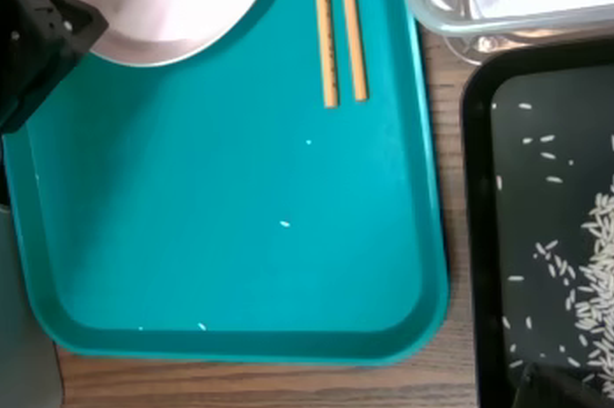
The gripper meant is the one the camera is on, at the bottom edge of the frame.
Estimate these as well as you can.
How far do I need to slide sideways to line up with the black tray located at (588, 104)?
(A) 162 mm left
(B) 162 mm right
(B)
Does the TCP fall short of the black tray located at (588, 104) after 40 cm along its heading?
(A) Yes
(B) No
(B)
